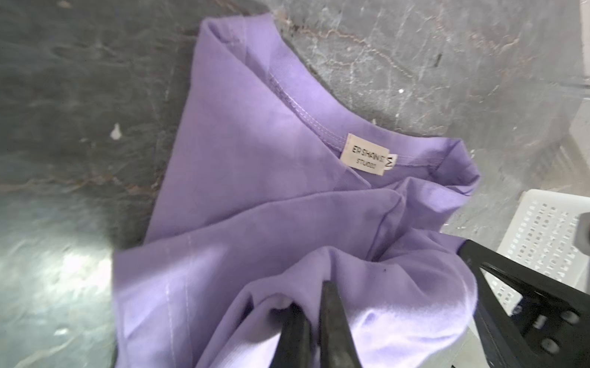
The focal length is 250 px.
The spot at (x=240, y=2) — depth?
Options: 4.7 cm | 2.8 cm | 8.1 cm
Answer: 8.1 cm
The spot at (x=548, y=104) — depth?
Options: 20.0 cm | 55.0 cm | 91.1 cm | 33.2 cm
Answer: 33.2 cm
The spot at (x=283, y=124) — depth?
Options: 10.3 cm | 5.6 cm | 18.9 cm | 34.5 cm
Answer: 10.3 cm
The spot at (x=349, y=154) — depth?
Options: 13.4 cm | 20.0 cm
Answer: 13.4 cm
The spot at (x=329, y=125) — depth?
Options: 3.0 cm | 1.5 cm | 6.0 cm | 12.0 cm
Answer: 12.0 cm
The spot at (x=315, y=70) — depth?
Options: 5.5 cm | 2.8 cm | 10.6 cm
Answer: 10.6 cm
